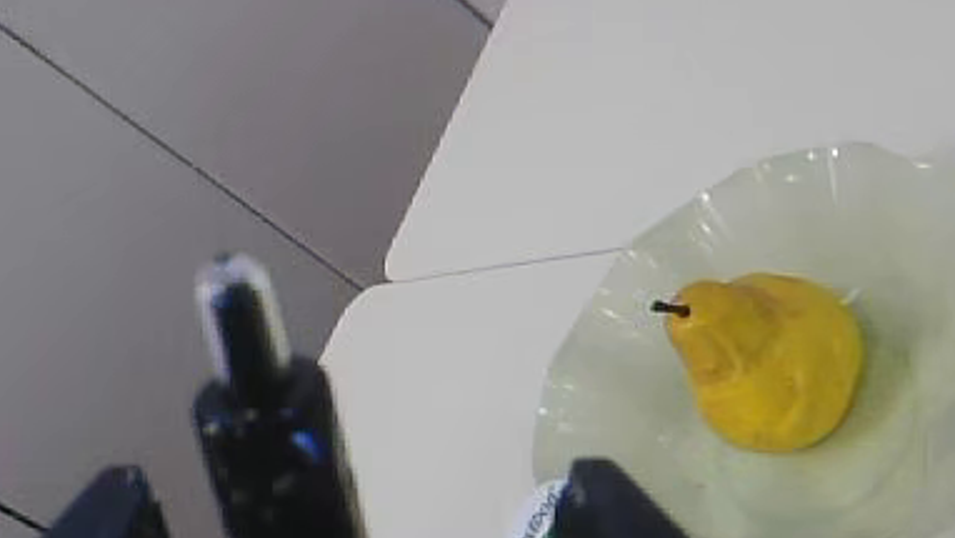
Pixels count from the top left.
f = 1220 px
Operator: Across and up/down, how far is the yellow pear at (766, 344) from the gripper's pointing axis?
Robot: Right 17.2 centimetres / down 16.6 centimetres
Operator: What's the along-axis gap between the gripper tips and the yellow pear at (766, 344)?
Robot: 32.2 centimetres
